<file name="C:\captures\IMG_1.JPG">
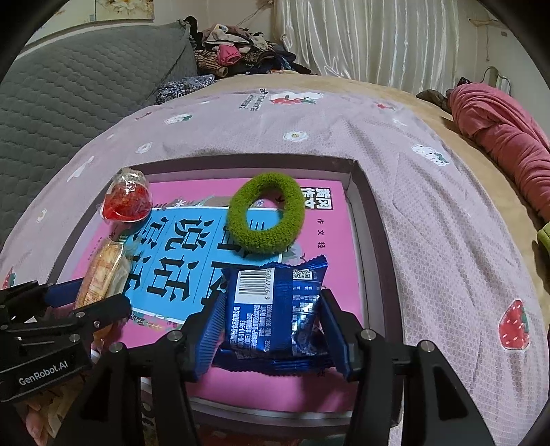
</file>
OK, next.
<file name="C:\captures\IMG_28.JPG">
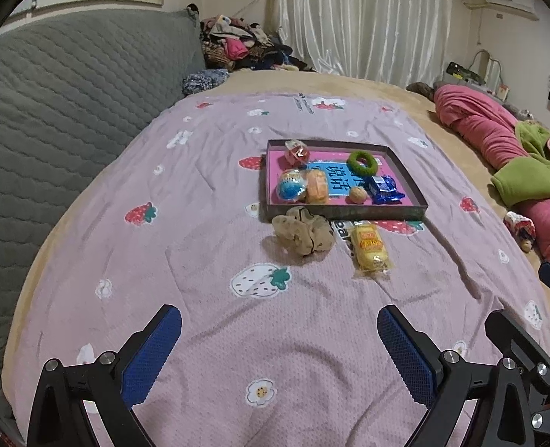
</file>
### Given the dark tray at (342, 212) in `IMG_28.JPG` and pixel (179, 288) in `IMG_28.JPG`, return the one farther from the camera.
The dark tray at (342, 212) in `IMG_28.JPG`.

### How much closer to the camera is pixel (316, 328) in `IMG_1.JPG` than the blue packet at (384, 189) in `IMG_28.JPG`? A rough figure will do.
31 centimeters.

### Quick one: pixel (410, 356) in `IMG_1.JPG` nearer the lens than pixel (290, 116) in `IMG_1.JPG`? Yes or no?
Yes.

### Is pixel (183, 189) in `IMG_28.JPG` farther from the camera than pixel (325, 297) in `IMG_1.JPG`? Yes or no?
Yes.

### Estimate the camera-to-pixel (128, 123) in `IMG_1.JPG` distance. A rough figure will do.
Approx. 47 centimeters.

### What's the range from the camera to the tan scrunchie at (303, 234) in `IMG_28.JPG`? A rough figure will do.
Approx. 29 centimeters.

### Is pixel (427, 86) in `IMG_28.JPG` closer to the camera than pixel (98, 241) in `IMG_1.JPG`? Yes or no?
No.

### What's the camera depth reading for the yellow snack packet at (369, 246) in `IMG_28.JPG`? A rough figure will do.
Approx. 31 centimeters.

